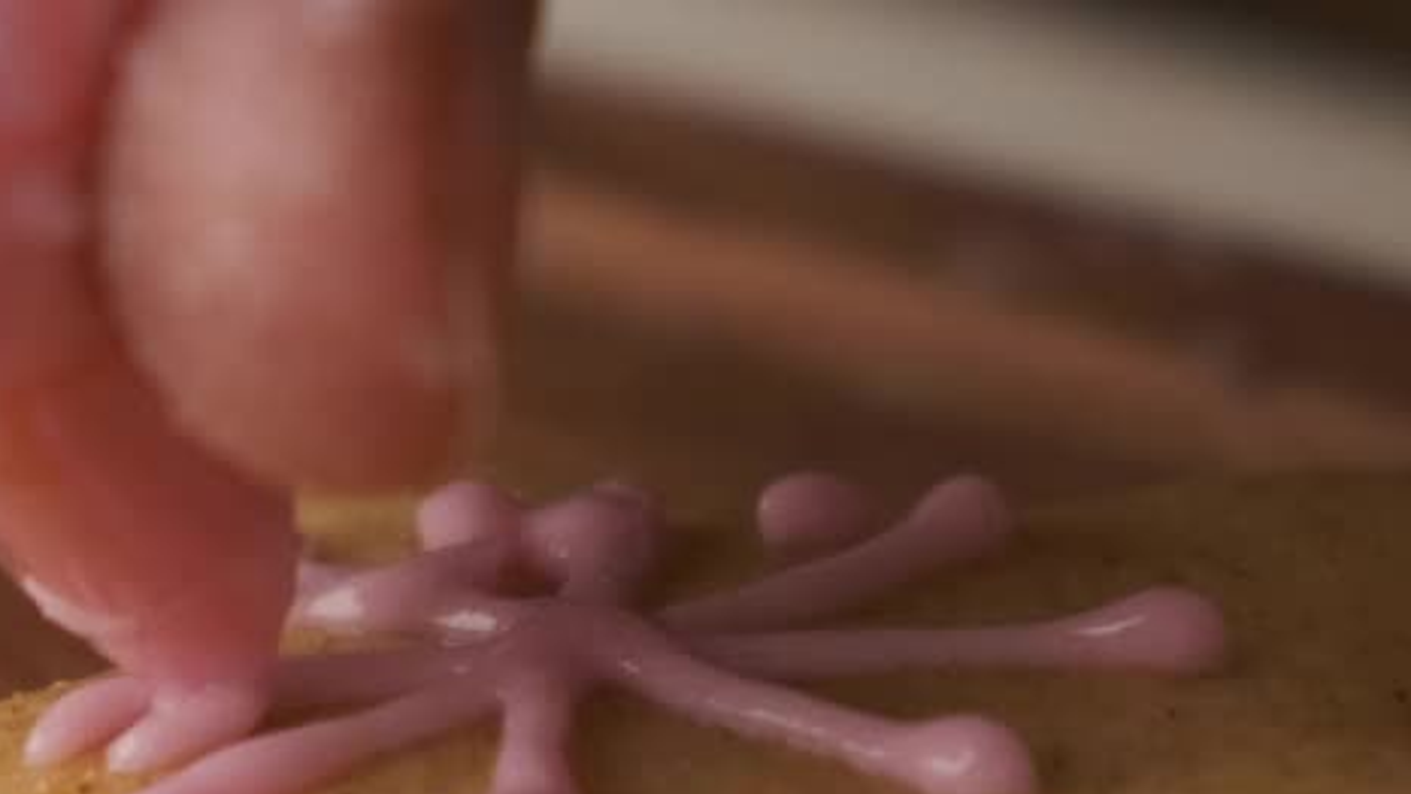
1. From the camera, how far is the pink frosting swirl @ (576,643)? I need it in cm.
The camera is 25.5 centimetres from the pink frosting swirl @ (576,643).
